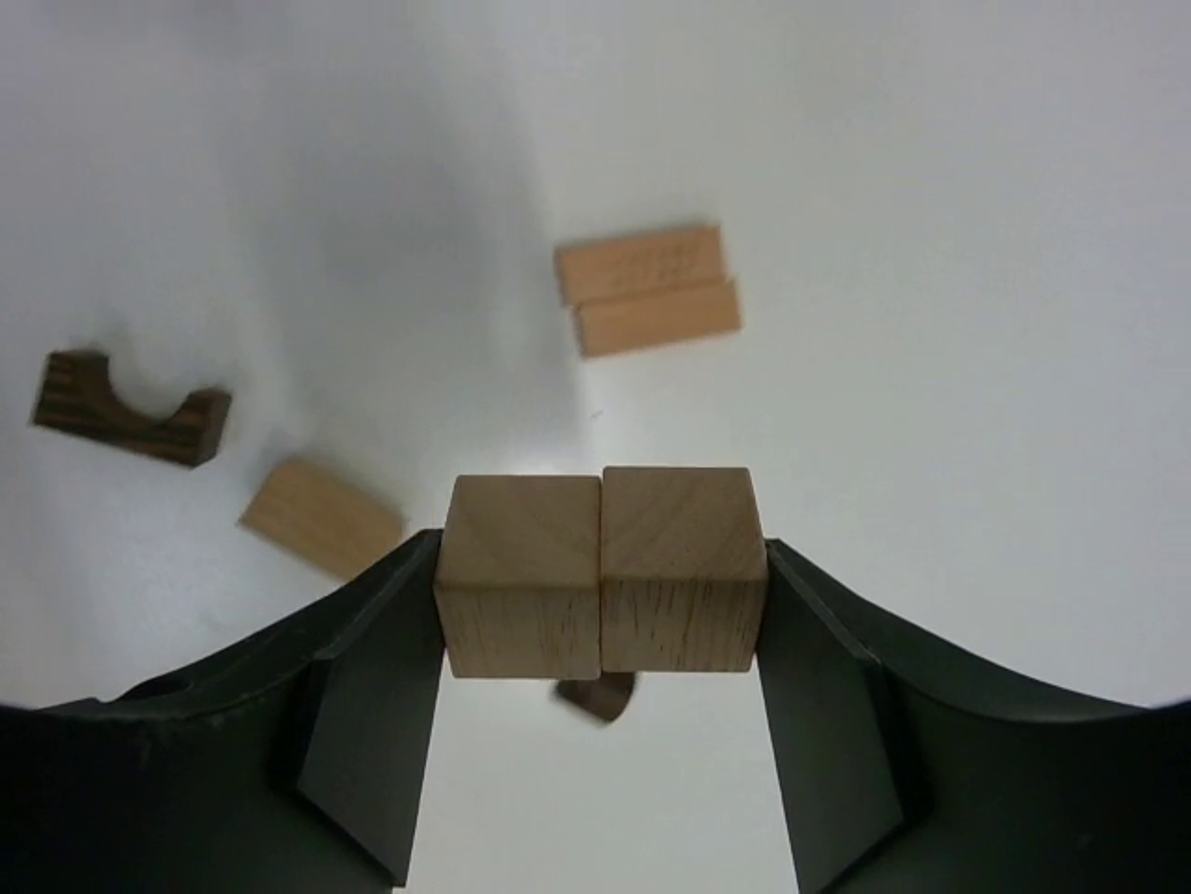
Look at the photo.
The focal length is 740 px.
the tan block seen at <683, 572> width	2.9 centimetres.
